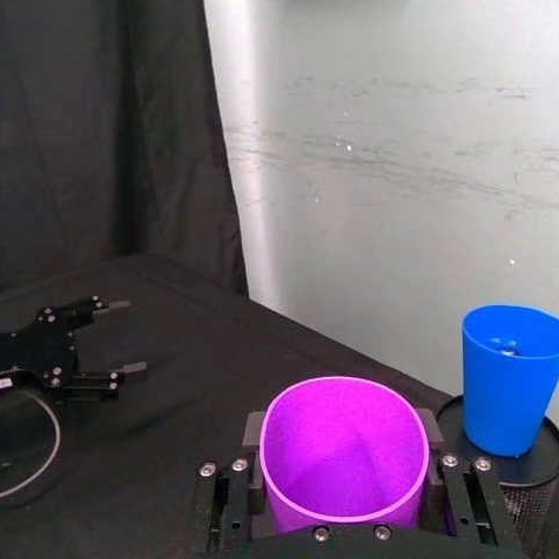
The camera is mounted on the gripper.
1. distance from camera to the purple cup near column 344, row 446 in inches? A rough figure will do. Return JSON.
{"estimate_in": 7}
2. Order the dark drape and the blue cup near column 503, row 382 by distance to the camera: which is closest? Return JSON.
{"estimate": "blue cup"}
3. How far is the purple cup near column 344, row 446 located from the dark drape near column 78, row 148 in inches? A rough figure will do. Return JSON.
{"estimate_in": 31}
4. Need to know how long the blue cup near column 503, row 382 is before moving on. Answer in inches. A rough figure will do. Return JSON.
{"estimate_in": 4}
